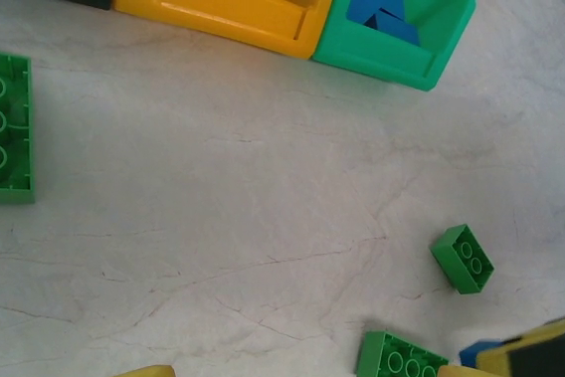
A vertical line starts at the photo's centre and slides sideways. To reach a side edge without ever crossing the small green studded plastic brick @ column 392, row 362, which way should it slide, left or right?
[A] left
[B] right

[A]

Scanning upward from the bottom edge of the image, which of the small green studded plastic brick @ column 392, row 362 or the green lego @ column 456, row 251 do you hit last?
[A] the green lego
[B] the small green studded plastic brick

[A]

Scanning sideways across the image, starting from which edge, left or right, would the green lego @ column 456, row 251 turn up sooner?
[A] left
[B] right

[B]

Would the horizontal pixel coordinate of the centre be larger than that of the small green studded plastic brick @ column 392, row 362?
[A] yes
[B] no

[B]

